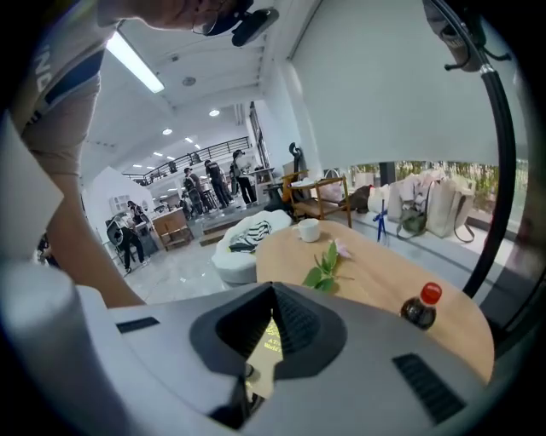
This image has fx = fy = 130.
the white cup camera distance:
58 centimeters.
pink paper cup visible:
N.
